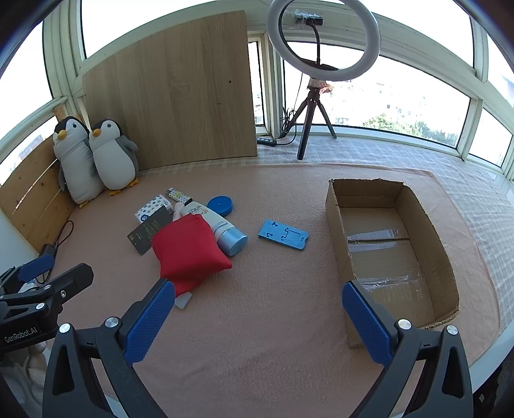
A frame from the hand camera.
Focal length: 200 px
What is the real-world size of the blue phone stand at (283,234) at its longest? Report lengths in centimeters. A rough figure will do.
8
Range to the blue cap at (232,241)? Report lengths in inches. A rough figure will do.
12
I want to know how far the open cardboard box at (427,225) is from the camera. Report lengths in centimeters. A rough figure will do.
24
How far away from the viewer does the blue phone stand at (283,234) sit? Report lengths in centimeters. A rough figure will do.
32
